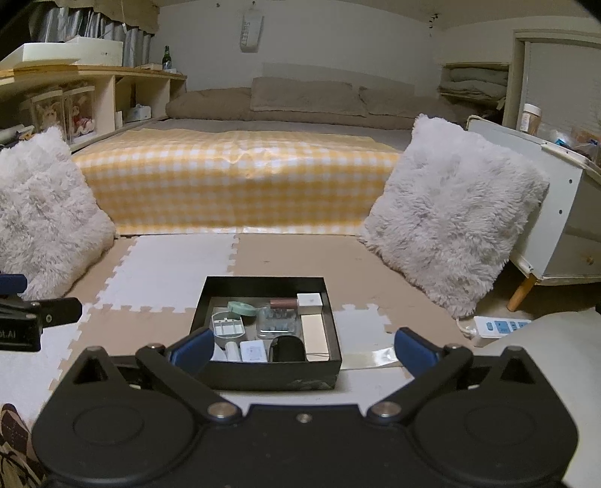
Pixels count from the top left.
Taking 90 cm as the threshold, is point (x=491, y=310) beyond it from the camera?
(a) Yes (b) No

(b)

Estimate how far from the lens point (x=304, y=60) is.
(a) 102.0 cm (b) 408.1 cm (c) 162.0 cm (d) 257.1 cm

(c)

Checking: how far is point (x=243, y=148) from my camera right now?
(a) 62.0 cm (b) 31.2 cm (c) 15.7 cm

(a)

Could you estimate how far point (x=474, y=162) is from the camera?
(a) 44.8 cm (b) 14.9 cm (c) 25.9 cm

(a)

